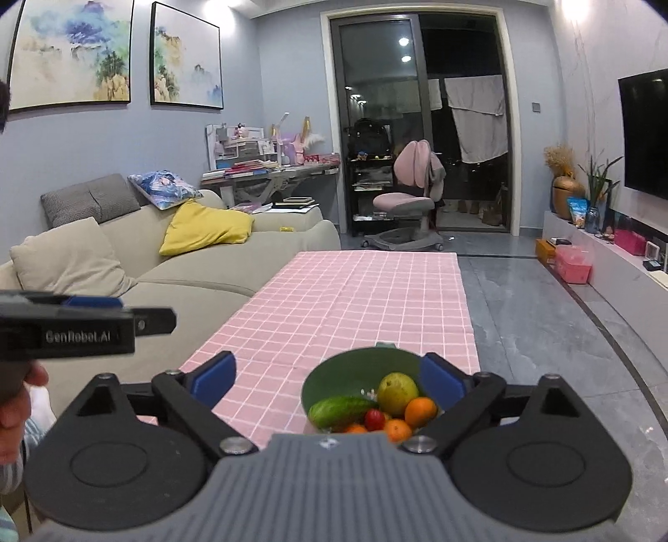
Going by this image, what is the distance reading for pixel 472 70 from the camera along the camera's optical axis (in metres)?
2.587

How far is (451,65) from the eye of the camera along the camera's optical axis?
2634mm

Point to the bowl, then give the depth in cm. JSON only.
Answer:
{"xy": [334, 367], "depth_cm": 46.8}

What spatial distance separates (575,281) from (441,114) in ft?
8.030

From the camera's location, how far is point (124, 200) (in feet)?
4.147

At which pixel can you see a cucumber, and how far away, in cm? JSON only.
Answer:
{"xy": [341, 411], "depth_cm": 35.0}

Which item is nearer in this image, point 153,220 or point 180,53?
point 153,220

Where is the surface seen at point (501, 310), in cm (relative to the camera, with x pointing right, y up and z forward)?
(90.6, -15.9, 147.6)

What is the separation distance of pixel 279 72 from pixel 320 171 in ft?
4.222

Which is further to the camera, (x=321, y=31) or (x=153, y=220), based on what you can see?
(x=321, y=31)

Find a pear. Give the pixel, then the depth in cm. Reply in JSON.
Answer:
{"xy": [398, 392], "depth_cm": 40.8}

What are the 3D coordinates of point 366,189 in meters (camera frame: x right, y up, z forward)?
(0.340, 0.845, 2.811)

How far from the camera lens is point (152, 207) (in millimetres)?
1410

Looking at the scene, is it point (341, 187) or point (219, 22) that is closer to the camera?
point (219, 22)

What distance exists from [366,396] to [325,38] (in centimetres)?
320.7

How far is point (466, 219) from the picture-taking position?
346.5 cm

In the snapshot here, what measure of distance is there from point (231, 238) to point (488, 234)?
248.8 centimetres

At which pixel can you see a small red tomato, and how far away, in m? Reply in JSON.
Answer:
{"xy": [375, 418], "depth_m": 0.383}

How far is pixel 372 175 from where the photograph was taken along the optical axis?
2.875 m

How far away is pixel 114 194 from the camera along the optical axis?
1.206 m

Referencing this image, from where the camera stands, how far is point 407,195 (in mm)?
2477
